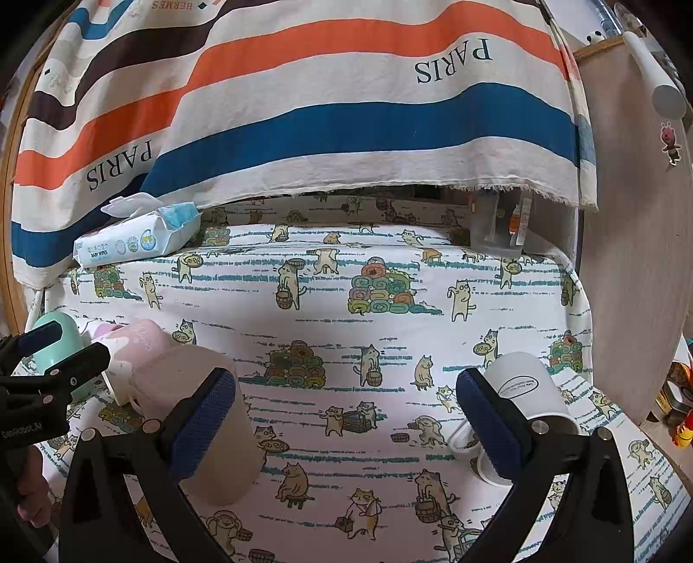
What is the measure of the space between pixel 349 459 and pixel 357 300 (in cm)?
16.3

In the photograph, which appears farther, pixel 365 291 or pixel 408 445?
pixel 365 291

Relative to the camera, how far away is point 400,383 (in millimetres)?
295

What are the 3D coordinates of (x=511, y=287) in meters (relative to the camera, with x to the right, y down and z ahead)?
(0.210, -0.006, 0.292)

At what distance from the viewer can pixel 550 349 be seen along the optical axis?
300 millimetres

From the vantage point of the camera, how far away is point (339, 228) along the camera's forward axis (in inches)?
14.41

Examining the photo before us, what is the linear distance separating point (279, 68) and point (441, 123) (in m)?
0.218

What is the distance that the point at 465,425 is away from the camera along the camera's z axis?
20.6 cm

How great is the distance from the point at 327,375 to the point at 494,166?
0.961 feet

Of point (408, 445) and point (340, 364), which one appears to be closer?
point (408, 445)

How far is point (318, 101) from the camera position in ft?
0.847

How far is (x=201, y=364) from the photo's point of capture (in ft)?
0.498

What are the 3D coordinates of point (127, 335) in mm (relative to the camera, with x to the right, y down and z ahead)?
(-240, 47, 216)

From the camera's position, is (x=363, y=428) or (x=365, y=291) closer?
(x=363, y=428)

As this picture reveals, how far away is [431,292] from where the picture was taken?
290 millimetres

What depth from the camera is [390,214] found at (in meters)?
0.419

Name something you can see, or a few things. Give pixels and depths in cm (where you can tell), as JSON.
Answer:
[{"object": "clear container", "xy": [498, 230]}, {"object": "white mug", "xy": [529, 403], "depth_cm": 14.3}, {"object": "beige cup", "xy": [225, 456], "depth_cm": 13.6}, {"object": "wooden panel", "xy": [628, 260]}]

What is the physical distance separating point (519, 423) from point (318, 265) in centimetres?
24.0
